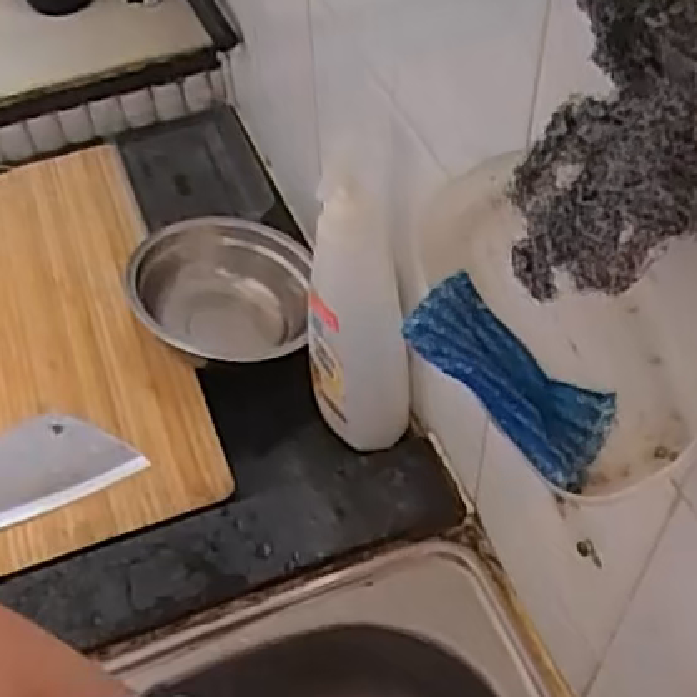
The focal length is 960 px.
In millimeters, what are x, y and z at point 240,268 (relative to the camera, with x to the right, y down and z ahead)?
(-98, -72, 871)

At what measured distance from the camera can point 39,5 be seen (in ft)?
3.41

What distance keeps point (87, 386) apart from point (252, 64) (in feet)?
1.56

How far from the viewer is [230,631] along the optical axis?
67.4 cm

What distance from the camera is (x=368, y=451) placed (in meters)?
0.76

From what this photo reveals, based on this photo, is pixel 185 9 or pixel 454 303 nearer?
pixel 454 303

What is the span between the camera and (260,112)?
3.707 ft

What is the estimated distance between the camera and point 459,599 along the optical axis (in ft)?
2.23

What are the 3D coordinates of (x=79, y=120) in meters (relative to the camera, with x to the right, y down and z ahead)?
(-0.276, -0.233, 0.978)

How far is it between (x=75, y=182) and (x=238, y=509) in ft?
1.40

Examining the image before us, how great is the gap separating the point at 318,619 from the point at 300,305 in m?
0.31

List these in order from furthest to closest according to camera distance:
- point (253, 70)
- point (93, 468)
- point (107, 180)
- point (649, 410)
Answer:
1. point (253, 70)
2. point (107, 180)
3. point (93, 468)
4. point (649, 410)

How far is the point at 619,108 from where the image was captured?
1.014ft

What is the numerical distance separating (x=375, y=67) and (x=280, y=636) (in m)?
0.66

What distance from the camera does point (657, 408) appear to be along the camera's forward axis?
0.38m

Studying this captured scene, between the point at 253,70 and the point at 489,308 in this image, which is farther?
the point at 253,70

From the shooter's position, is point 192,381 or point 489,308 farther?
point 192,381

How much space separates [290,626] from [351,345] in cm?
20.5

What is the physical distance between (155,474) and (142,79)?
1.503 feet

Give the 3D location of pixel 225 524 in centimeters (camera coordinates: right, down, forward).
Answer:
(-8.9, 12.8, 69.5)

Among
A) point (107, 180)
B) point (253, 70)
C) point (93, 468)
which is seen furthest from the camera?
point (253, 70)

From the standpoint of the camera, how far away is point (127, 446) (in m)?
0.75

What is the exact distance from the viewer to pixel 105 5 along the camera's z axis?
1.02m
